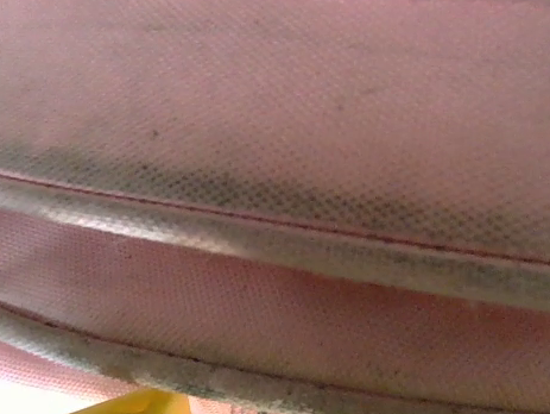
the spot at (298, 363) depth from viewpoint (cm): 7
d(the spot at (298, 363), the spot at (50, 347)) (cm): 4
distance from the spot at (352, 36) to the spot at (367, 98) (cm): 1
